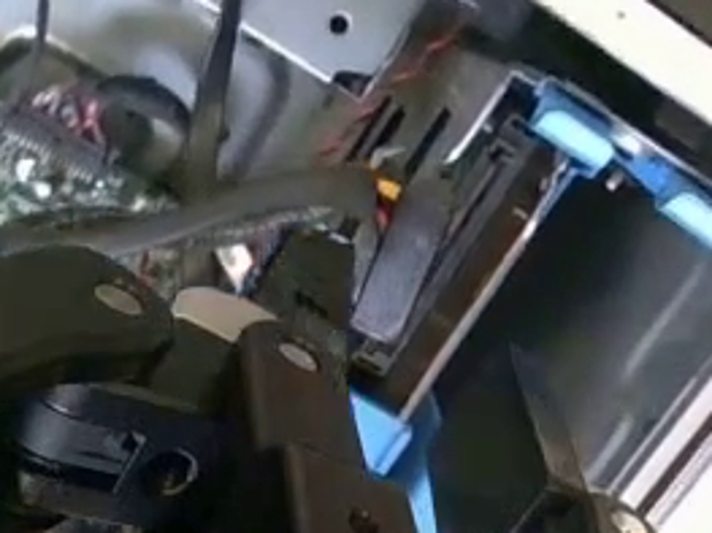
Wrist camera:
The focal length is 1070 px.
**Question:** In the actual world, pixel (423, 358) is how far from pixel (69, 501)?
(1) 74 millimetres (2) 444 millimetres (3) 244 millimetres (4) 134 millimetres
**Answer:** 4

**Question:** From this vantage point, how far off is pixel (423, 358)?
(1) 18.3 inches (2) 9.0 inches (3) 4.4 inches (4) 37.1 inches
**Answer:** 2

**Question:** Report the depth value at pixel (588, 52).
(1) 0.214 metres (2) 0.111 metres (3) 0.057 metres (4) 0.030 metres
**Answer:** 1

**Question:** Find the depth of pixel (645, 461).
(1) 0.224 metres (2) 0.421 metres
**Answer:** 1

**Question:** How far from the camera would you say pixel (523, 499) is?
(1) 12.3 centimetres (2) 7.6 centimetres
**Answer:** 1

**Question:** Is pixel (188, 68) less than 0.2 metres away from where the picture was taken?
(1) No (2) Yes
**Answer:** 1

